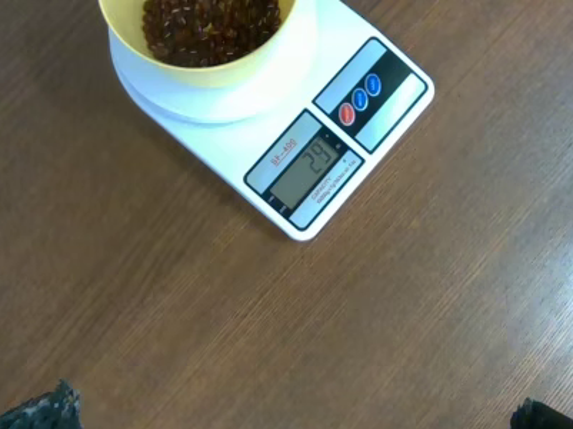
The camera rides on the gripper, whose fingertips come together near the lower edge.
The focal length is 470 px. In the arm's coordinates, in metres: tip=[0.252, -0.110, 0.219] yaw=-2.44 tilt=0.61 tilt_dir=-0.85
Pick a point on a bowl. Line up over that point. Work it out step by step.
Bowl: at (220, 77)
Where the gripper would land: (305, 357)
Gap right in the picture ≈ -0.051 m
Gap up in the picture ≈ 0.167 m
Picture right, in the arm's axes = (cos(yaw), sin(yaw)) = (cos(-2.44), sin(-2.44)) = (-0.764, -0.645)
Picture up, in the arm's axes = (-sin(yaw), cos(yaw)) = (0.645, -0.764)
Move = gap right * picture right + gap up * picture up = -0.051 * (-0.764, -0.645) + 0.167 * (0.645, -0.764) = (0.147, -0.095) m
Target = tip + move = (0.252, -0.110) + (0.147, -0.095) = (0.399, -0.205) m
Length of the move = sqrt(0.147^2 + (-0.095)^2) = 0.175 m
Already lined up (within 0.02 m)? 0.175 >= 0.02, so no
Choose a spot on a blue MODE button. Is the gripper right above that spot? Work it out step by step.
Blue MODE button: at (373, 80)
Where the gripper would land: (305, 357)
Gap right in the picture ≈ 0.048 m
Gap up in the picture ≈ 0.193 m
Picture right, in the arm's axes = (cos(yaw), sin(yaw)) = (cos(-2.44), sin(-2.44)) = (-0.764, -0.645)
Picture up, in the arm's axes = (-sin(yaw), cos(yaw)) = (0.645, -0.764)
Move = gap right * picture right + gap up * picture up = 0.048 * (-0.764, -0.645) + 0.193 * (0.645, -0.764) = (0.088, -0.178) m
Target = tip + move = (0.252, -0.110) + (0.088, -0.178) = (0.340, -0.288) m
Length of the move = sqrt(0.088^2 + (-0.178)^2) = 0.199 m
Lined up (within 0.02 m)? 0.199 >= 0.02, so no
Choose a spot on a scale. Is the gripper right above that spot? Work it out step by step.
Scale: at (293, 133)
Where the gripper would land: (305, 357)
Gap right in the picture ≈ -0.008 m
Gap up in the picture ≈ 0.152 m
Picture right, in the arm's axes = (cos(yaw), sin(yaw)) = (cos(-2.44), sin(-2.44)) = (-0.764, -0.645)
Picture up, in the arm's axes = (-sin(yaw), cos(yaw)) = (0.645, -0.764)
Move = gap right * picture right + gap up * picture up = -0.008 * (-0.764, -0.645) + 0.152 * (0.645, -0.764) = (0.104, -0.111) m
Target = tip + move = (0.252, -0.110) + (0.104, -0.111) = (0.356, -0.221) m
Length of the move = sqrt(0.104^2 + (-0.111)^2) = 0.152 m
Lined up (within 0.02 m)? 0.152 >= 0.02, so no
